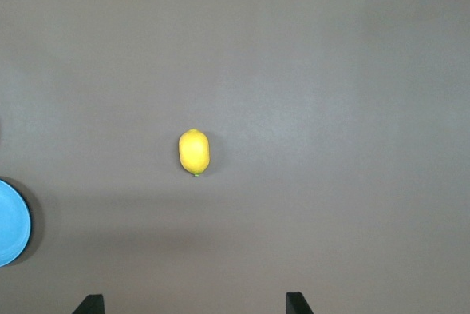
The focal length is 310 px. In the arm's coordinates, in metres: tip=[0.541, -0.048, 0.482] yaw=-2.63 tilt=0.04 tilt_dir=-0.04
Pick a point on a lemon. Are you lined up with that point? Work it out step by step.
Lemon: at (194, 144)
Going straight down, the gripper lands at: (217, 191)
Gap right in the picture ≈ -0.043 m
Gap up in the picture ≈ 0.097 m
Picture right, in the arm's axes = (cos(yaw), sin(yaw)) = (cos(-2.63), sin(-2.63)) = (-0.872, -0.490)
Picture up, in the arm's axes = (-sin(yaw), cos(yaw)) = (0.490, -0.872)
Move = gap right * picture right + gap up * picture up = -0.043 * (-0.872, -0.490) + 0.097 * (0.490, -0.872) = (0.085, -0.064) m
New position = tip + move = (0.541, -0.048) + (0.085, -0.064) = (0.626, -0.112) m
Length of the move = sqrt(0.085^2 + (-0.064)^2) = 0.106 m
Lined up (within 0.02 m)? 0.106 >= 0.02, so no
